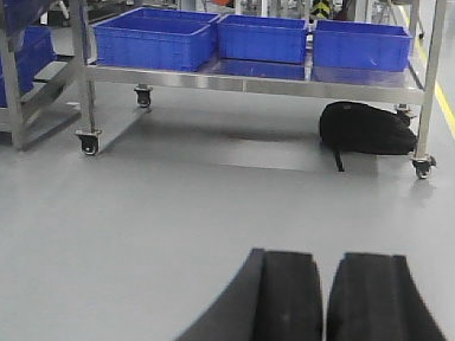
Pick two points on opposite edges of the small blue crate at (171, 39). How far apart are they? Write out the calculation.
Physical size ~ 50.4 cm
Endpoints: (95, 34), (216, 43)
Apparent size = sqrt((216 - 95)**2 + (43 - 34)**2) = 121 px
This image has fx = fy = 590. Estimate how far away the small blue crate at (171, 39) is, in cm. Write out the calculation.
Distance from the camera = focal length * physical size / apparent size = 590 * 50.4 / 121 = 245.8 cm
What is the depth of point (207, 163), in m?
2.449
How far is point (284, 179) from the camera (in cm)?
235.9
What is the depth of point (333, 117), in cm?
273.1
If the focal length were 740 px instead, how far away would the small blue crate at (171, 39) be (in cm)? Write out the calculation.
Distance from the camera = focal length * physical size / apparent size = 740 * 50.4 / 121 = 308.2 cm
